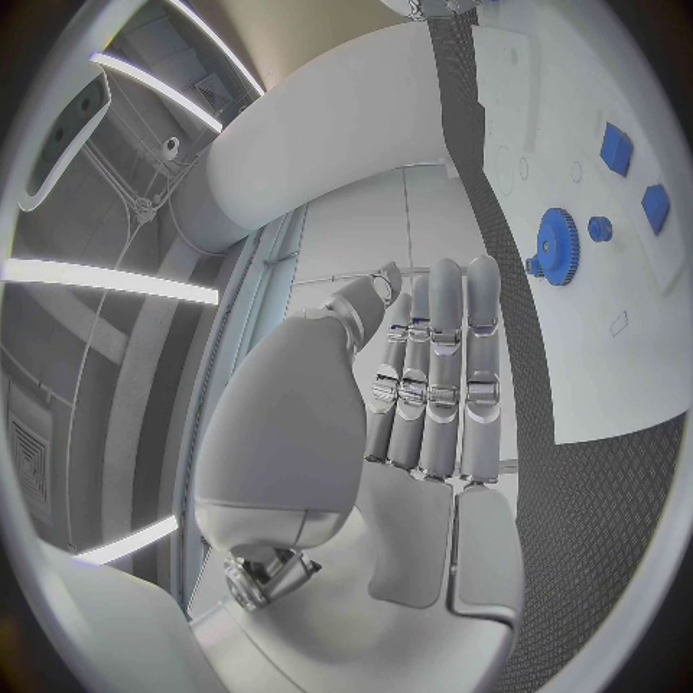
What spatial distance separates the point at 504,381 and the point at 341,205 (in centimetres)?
149.0

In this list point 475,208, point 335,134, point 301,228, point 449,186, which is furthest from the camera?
point 301,228

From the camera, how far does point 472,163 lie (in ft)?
0.939

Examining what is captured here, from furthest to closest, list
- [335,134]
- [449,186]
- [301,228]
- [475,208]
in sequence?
[301,228] → [449,186] → [335,134] → [475,208]

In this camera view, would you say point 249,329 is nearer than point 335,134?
No

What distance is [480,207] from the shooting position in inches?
11.91

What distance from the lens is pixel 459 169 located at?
36.7cm

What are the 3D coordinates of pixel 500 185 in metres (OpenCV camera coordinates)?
(0.226, -0.197, 0.205)

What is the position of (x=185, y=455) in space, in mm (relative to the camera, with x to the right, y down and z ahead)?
(-1404, 729, 1248)

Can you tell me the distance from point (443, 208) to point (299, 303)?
1117 millimetres

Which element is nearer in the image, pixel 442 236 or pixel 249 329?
pixel 442 236

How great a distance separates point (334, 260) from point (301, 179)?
489 mm

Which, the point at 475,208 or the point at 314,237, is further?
the point at 314,237

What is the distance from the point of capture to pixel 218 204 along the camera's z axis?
1169 millimetres

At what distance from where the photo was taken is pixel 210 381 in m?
1.410

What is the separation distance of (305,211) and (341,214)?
1.334 ft

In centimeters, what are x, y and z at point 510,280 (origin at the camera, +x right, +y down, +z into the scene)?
(25.7, -8.8, 24.6)

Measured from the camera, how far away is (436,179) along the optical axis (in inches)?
46.82

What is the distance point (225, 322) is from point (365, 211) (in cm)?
134.8

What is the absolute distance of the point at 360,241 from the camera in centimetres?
127.2

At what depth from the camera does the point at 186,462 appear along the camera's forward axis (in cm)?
125.9

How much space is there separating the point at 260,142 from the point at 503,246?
4.221 feet

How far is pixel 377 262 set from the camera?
117.5cm
